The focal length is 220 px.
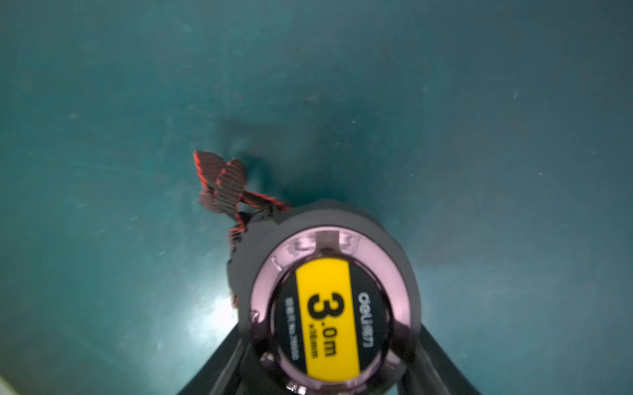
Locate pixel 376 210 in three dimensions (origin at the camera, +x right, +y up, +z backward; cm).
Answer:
(2.8, -0.8, -11.3)

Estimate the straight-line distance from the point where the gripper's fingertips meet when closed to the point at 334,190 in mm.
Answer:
55

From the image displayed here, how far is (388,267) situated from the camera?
2.72 inches

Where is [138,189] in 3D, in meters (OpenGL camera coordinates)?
(-0.095, 0.002, -0.115)

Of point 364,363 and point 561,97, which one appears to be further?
point 561,97

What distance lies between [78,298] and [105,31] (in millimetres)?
133

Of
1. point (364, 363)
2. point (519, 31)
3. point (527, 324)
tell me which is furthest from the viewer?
point (527, 324)

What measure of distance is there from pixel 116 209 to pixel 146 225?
0.02m

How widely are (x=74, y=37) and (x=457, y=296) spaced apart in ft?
0.74

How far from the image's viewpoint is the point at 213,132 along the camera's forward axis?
0.11 m

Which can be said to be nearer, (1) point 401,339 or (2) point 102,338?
(1) point 401,339

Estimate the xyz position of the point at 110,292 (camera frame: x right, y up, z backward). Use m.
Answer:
(-0.118, -0.052, -0.125)

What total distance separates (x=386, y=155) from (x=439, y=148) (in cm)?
2.6

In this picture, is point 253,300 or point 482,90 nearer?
point 253,300

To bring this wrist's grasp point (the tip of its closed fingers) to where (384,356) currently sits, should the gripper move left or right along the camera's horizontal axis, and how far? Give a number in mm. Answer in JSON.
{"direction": "right", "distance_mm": 18}

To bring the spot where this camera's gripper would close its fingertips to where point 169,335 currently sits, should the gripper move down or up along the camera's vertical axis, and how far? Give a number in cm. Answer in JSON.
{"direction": "down", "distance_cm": 2.6}

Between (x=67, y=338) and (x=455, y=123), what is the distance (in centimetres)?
24.1

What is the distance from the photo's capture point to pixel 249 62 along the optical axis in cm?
10.5

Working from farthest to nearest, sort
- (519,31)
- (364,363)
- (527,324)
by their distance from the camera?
(527,324)
(519,31)
(364,363)

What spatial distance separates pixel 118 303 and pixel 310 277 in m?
0.13

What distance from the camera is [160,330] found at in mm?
127

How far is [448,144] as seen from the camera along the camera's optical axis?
0.11 metres

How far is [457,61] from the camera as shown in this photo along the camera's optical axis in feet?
0.34

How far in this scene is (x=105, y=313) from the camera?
127mm

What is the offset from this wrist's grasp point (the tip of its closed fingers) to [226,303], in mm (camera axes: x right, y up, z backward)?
(-53, -7, -28)

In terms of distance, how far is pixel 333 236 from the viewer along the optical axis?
69 mm

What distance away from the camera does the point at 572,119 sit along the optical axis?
0.11 m
